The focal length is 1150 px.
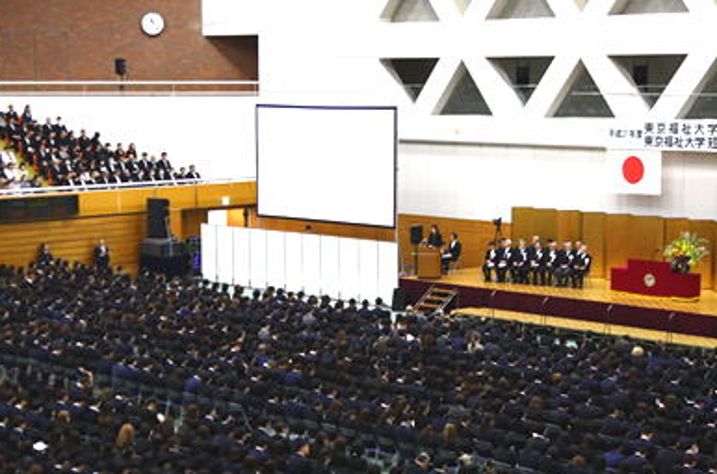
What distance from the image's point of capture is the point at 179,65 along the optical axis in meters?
39.9

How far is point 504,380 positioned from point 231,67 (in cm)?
2545

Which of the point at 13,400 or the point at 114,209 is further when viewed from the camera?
the point at 114,209

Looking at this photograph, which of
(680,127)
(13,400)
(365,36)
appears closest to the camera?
(13,400)

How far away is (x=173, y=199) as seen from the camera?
3533 centimetres

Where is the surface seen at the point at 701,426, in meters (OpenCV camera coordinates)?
(4.48, 2.48, 15.15)

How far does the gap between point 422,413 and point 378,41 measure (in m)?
20.3

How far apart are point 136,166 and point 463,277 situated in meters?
11.3

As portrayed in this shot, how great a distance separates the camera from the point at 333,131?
3131cm

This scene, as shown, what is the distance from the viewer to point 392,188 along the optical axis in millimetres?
30013

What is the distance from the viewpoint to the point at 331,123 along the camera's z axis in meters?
31.3

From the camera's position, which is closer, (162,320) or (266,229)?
(162,320)

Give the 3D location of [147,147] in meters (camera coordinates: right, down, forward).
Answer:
(-6.88, -2.91, 37.64)

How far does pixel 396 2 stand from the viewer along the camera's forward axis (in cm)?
3456

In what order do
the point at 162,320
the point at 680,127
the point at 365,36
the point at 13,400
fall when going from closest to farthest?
1. the point at 13,400
2. the point at 162,320
3. the point at 680,127
4. the point at 365,36

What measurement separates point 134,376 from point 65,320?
4.64 m

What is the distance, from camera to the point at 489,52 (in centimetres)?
3237

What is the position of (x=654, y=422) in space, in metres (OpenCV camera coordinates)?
(3.85, 2.42, 15.04)

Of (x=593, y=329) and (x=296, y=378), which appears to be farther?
(x=593, y=329)

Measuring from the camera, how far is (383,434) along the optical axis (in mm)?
15499

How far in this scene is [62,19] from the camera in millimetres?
39538

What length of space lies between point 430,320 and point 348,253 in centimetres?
670

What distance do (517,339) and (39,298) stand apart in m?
10.7
